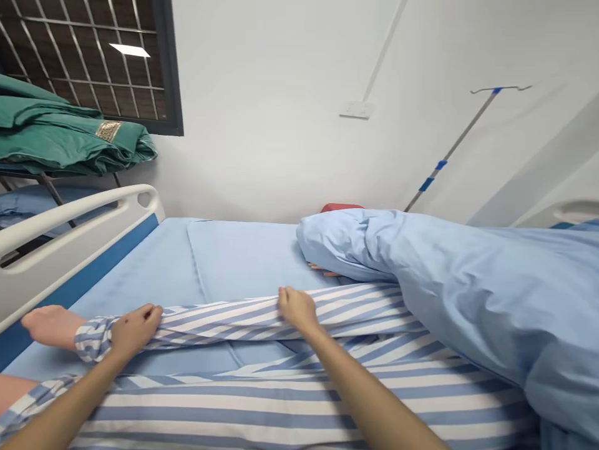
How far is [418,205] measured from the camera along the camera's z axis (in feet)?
4.88

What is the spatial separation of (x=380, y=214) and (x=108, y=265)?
87.7 centimetres

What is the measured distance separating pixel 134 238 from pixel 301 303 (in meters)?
0.68

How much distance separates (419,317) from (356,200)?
113.4 centimetres

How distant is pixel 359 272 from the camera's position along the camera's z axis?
0.62 metres

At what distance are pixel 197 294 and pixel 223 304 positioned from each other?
147 mm

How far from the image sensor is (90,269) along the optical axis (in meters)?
0.43

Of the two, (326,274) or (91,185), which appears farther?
(91,185)

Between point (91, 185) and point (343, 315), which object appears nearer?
point (343, 315)

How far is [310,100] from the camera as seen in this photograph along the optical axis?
109.9 centimetres

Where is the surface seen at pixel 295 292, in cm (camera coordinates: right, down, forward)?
(-1.2, 19.6, 43.2)

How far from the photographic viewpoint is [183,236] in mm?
724

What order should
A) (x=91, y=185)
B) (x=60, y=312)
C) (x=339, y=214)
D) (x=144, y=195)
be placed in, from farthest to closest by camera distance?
(x=91, y=185) → (x=144, y=195) → (x=339, y=214) → (x=60, y=312)

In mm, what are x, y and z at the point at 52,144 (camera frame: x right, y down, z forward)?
(-892, -392, 519)

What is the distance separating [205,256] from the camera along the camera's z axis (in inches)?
25.58

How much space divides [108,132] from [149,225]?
573mm

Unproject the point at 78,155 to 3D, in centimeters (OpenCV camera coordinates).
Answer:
(-85.7, -36.0, 58.2)

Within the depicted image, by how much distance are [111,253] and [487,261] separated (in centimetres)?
91.4

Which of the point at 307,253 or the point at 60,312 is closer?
the point at 60,312

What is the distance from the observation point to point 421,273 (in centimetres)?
43.3

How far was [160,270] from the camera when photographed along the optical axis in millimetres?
544

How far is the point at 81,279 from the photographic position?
0.40 meters

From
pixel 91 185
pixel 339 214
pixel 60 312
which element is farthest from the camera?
pixel 91 185
